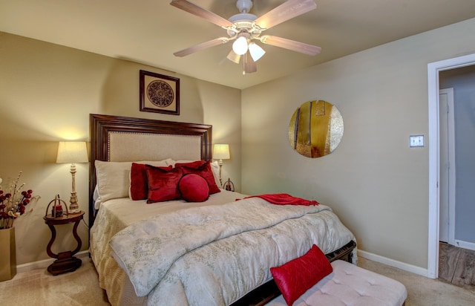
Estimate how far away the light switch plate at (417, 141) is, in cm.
240.4
